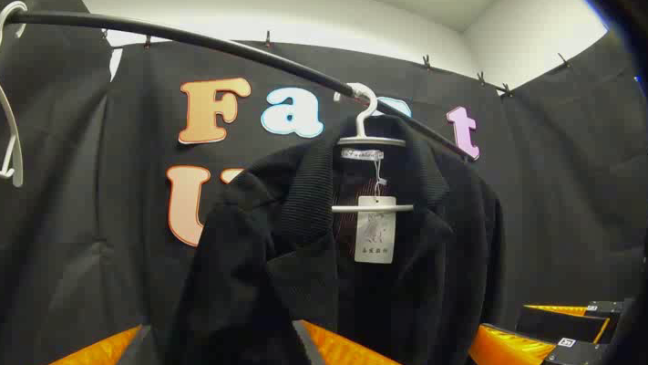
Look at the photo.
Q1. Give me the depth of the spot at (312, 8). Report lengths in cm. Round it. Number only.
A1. 183

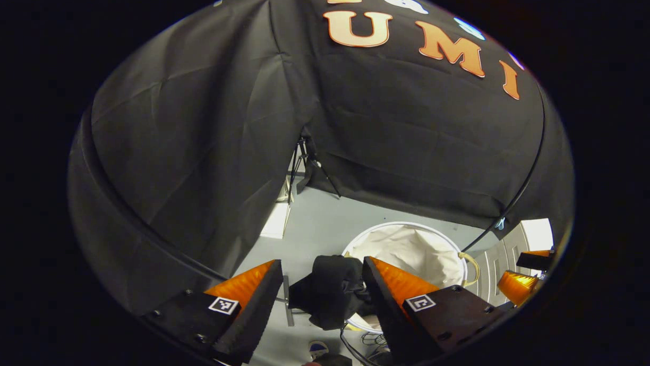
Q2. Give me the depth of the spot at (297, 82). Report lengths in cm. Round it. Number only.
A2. 72

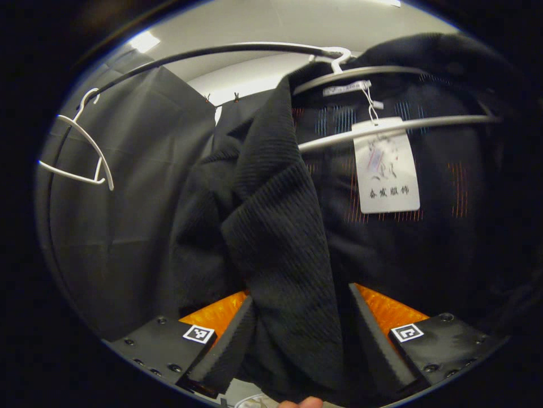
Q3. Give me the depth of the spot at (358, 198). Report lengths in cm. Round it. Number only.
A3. 13

